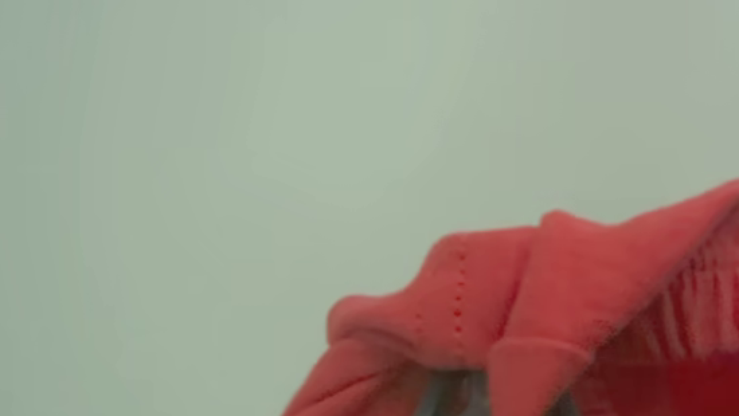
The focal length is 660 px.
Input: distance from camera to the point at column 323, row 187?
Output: 601mm
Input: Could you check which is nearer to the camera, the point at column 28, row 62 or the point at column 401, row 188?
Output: the point at column 28, row 62
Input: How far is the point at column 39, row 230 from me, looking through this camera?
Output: 530mm
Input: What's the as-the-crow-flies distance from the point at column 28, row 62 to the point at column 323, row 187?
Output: 231mm
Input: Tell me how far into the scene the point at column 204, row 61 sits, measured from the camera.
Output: 565mm
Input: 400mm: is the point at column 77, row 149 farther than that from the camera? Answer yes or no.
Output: yes
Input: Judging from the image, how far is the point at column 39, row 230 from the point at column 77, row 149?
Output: 66mm
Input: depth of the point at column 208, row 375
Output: 571mm
